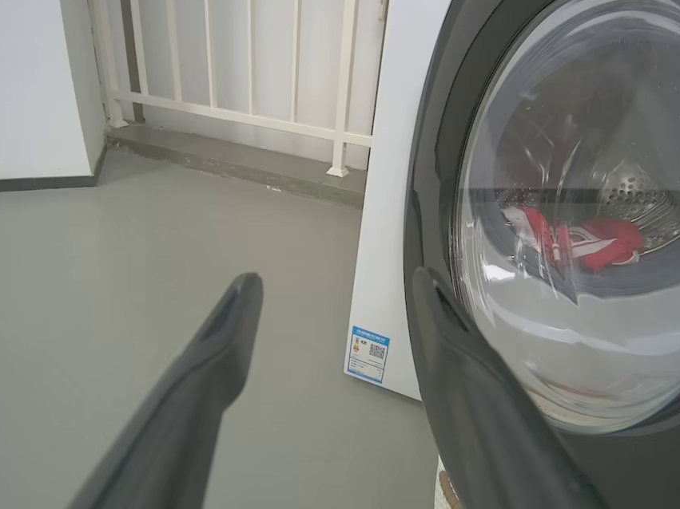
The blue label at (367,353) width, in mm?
59 millimetres
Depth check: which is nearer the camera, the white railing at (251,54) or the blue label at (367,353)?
the blue label
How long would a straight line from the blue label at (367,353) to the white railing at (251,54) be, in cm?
91.4 centimetres
